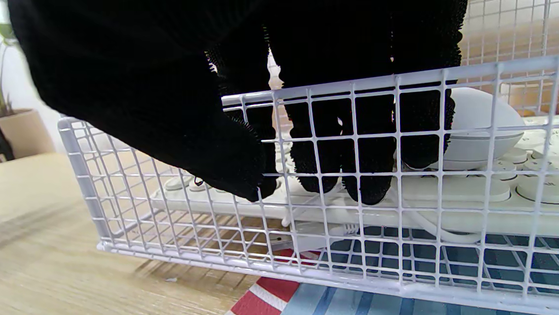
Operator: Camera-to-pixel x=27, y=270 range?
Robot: About 19.2 cm from the camera.
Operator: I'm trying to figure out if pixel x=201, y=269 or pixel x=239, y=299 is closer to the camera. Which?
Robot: Pixel x=239, y=299.
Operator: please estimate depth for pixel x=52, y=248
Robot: I'd estimate 21.9 cm.
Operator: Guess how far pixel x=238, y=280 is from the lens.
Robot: It's about 15.0 cm away.
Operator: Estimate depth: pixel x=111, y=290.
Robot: Looks like 15.7 cm.
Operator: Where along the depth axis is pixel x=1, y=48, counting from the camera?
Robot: Estimated at 69.9 cm.
